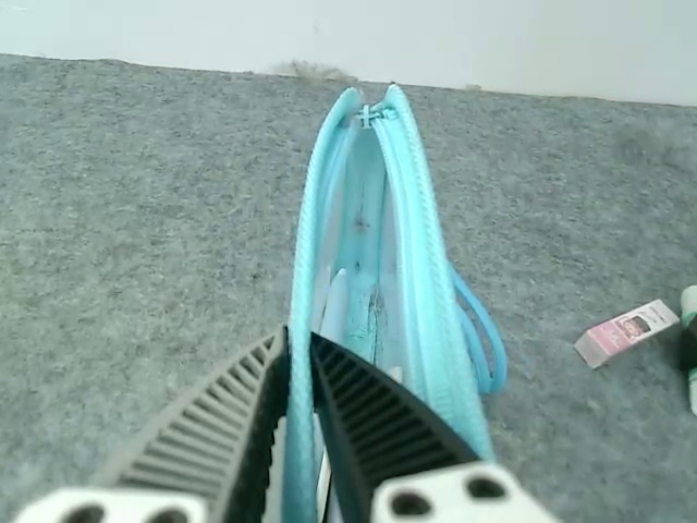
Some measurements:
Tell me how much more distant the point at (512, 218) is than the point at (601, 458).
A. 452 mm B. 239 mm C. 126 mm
C.
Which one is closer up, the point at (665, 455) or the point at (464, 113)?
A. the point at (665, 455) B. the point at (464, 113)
A.
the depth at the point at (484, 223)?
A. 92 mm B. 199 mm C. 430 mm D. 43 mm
C.
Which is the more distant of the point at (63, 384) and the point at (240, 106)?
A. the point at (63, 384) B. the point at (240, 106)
B.
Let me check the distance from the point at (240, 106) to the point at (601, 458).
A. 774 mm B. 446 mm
B.
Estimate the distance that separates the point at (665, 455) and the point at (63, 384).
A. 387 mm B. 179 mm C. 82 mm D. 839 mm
A.
